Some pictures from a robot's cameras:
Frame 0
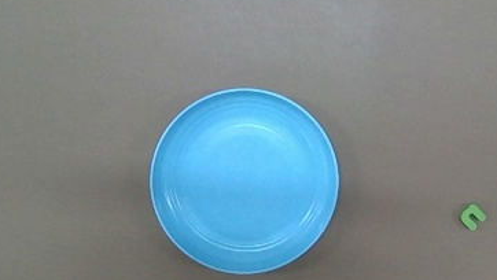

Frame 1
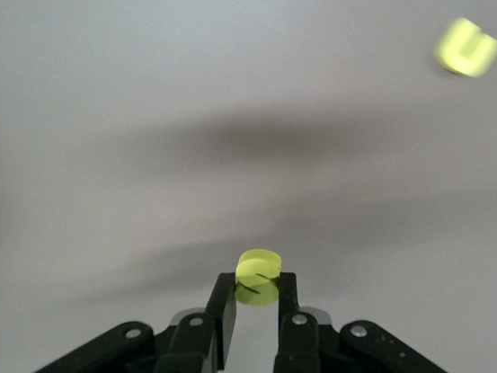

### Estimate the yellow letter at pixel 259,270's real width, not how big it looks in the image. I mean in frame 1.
In reality, the yellow letter at pixel 259,270 is 18 mm wide.

